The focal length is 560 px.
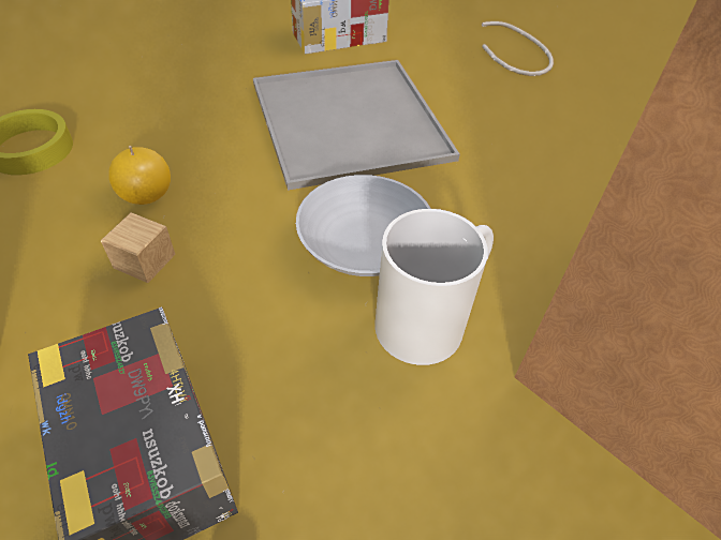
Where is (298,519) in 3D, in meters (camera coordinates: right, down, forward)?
(-0.044, 0.177, 0.396)

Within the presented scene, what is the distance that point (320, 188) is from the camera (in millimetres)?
576

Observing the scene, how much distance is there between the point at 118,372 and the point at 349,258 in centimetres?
24.4

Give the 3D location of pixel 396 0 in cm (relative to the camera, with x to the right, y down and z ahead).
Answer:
(6.1, -45.4, 93.8)

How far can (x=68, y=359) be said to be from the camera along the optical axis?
1.273 ft

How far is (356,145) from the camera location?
673mm

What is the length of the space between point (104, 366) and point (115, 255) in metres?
0.163

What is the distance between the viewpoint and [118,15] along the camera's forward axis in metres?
0.871

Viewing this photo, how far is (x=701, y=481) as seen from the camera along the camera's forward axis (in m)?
0.381

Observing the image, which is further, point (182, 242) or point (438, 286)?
point (182, 242)

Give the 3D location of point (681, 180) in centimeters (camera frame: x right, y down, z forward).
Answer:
(16.2, -4.5, 28.0)

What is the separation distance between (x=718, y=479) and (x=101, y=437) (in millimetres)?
402

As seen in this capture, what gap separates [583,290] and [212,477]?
263 mm

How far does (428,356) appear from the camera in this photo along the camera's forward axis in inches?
18.55

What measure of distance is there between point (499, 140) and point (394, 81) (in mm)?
176

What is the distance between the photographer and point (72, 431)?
0.355 meters

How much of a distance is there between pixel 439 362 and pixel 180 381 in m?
0.217

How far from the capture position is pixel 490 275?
55.0cm

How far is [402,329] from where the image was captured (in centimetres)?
45.0
